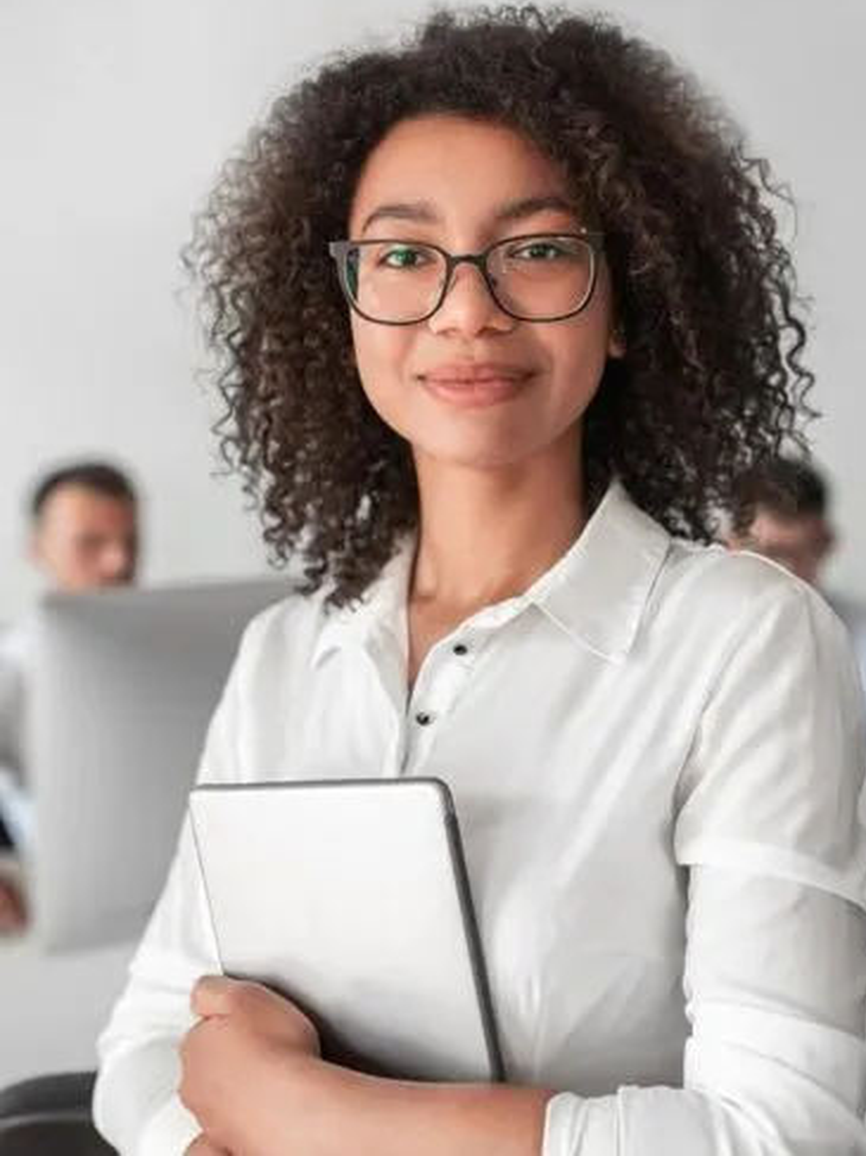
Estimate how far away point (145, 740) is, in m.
2.037
